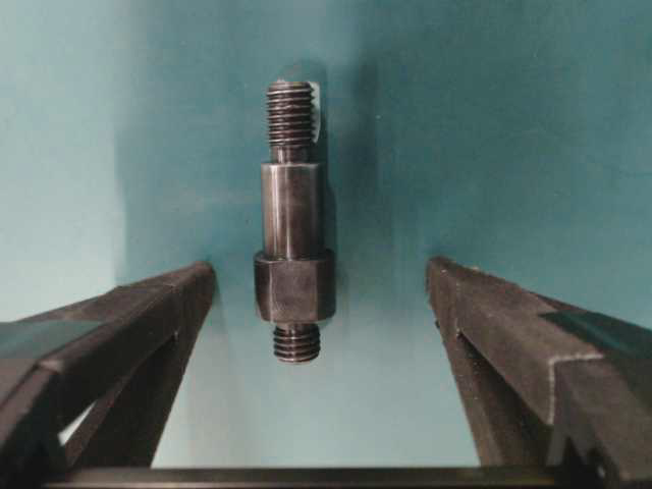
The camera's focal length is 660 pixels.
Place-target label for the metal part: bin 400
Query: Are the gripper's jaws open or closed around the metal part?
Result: Open, not touching it
Query: Say the depth of the spot at pixel <345, 164>. Tell me briefly.
Result: It's about 16.2cm away.
Query: Tell me the distance between the camera and the shaft seen at <291, 227>. Tell me briefly.
Result: I'd estimate 15.1cm.
Query: From the spot at pixel <344, 202>, how far is the shaft seen at <291, 227>? Tell me briefly.
Result: Around 1.9cm, point to point.
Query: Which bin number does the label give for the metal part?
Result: The label gives bin 400.
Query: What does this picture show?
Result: It shows a close view of a dark metal rod with screw threads at both ends and a wider collar, resting on a blue-green surface with gripper jaws on either side.
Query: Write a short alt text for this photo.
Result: A dark metal part with threaded ends lies on a teal surface between two gripper fingers.
